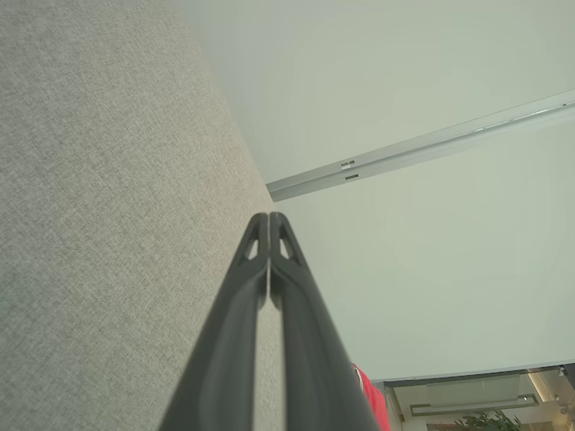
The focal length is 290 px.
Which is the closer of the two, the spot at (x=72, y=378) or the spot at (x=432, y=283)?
The spot at (x=72, y=378)
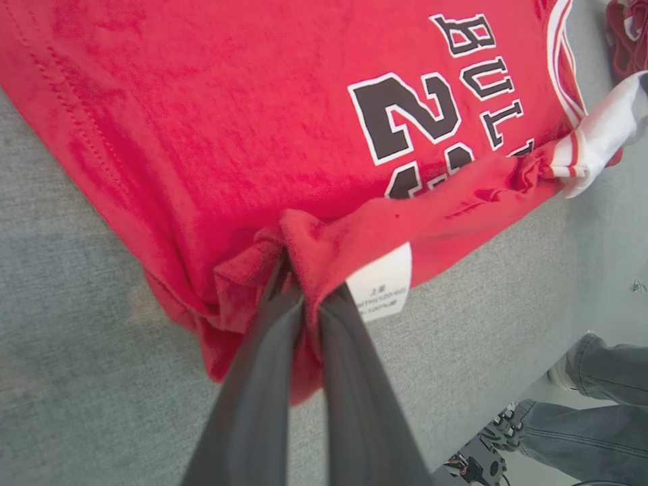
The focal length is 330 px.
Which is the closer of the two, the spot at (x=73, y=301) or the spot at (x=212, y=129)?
The spot at (x=73, y=301)
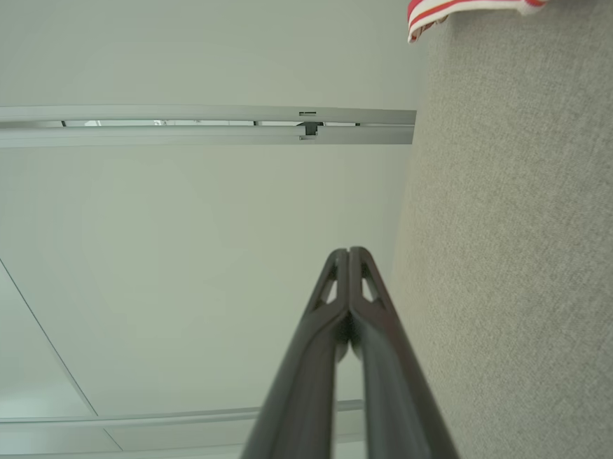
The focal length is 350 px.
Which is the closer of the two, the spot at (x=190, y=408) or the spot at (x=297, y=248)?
The spot at (x=297, y=248)
